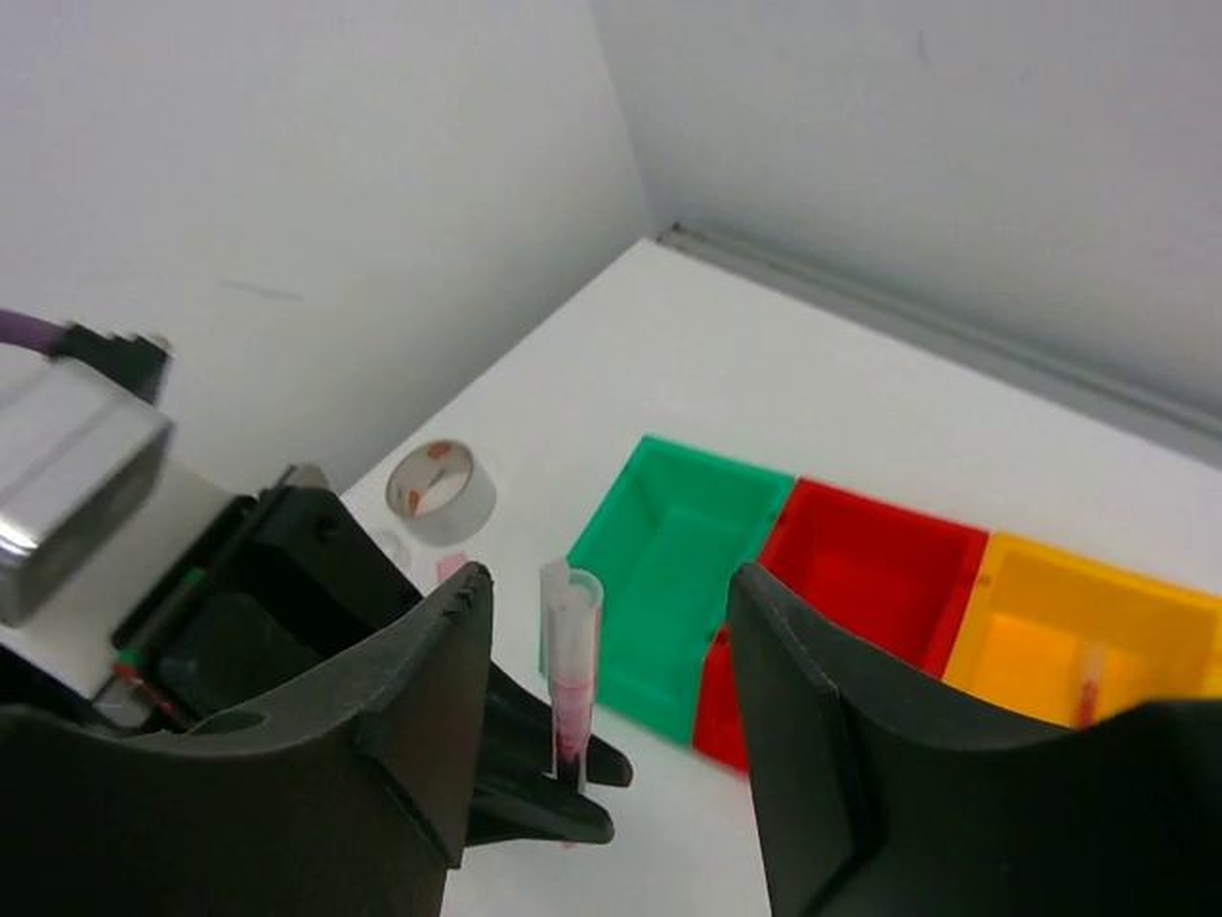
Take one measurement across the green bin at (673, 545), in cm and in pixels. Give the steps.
Physical size ≈ 18.6 cm
Opposite edges: (606, 708), (706, 452)
Size in the image = √((706 - 606)² + (708 - 452)²) = 275 px
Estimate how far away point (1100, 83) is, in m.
0.46
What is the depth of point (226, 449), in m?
0.72
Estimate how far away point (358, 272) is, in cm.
73.1
